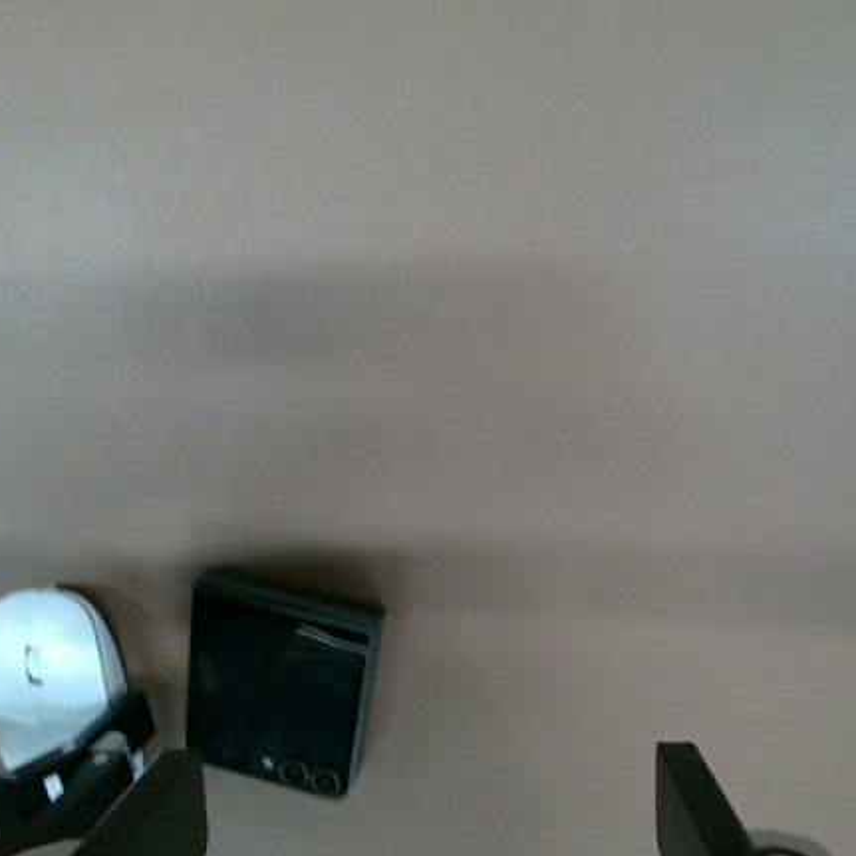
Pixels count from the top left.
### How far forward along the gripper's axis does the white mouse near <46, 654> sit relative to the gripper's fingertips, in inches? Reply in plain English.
The white mouse near <46, 654> is 5.3 inches ahead.

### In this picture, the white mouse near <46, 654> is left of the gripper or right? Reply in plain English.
The answer is left.

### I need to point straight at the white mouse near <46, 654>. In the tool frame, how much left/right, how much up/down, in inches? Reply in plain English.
It's 6.3 inches left and 1.0 inches down in the gripper's frame.

